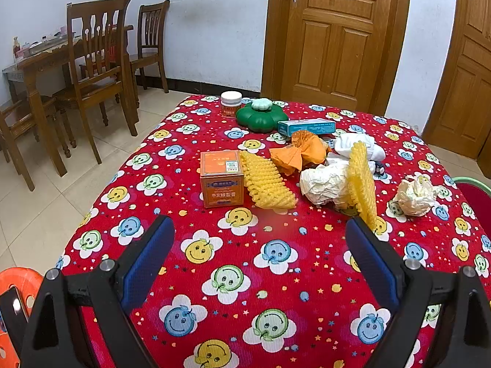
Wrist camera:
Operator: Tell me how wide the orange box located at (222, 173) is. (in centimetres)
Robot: about 4.3cm
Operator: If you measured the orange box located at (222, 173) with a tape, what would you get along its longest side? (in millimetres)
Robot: about 61mm
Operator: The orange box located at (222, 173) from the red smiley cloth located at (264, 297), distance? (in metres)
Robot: about 0.125m
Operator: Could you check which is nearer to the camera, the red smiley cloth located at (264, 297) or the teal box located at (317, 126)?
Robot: the red smiley cloth
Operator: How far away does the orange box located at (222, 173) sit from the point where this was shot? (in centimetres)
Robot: about 22.1cm
